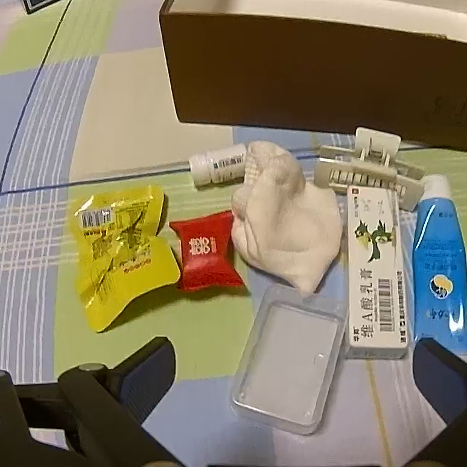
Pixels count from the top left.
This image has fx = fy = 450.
Question: In the real world, how wide is the white cloth in mm? Tell me briefly.
Answer: Maybe 84 mm.

Question: what's the real distance the red candy packet near x=204, y=238 to the pale plastic clip near x=371, y=164
Report lengths in mm. Tell me briefly.
Answer: roughly 134 mm

Question: What is the depth value of the small white bottle in mm? Answer in a sentence.
Answer: That's 347 mm.

Question: How far from the camera would you say the red candy packet is in mm? Tell me briefly.
Answer: 311 mm.

